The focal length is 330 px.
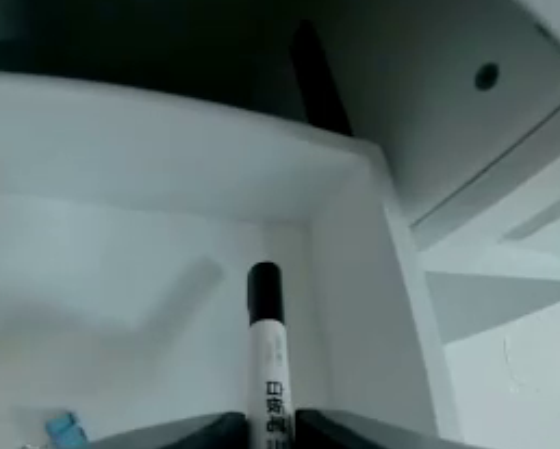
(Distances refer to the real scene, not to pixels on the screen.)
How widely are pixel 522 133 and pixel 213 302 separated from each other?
0.181 m

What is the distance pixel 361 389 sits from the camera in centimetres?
15.8

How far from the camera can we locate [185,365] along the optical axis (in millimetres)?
158

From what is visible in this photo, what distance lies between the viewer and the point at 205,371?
0.160 meters

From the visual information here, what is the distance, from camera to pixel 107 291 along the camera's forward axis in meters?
0.160

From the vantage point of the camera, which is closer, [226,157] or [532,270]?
[226,157]

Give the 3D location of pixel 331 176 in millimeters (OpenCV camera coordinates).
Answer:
(30, -28, 192)

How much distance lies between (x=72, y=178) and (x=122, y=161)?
34mm

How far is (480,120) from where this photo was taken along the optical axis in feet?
0.495

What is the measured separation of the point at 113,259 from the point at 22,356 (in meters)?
0.071

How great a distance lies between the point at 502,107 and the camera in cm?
13.9

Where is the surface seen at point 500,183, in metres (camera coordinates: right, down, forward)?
(0.109, -0.022, 0.147)

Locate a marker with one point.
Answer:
(265, 356)

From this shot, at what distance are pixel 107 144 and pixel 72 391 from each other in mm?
123

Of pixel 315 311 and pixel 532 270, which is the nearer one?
pixel 315 311

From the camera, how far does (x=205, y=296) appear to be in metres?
0.181

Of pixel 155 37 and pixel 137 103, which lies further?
pixel 155 37

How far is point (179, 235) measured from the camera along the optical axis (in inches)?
7.62
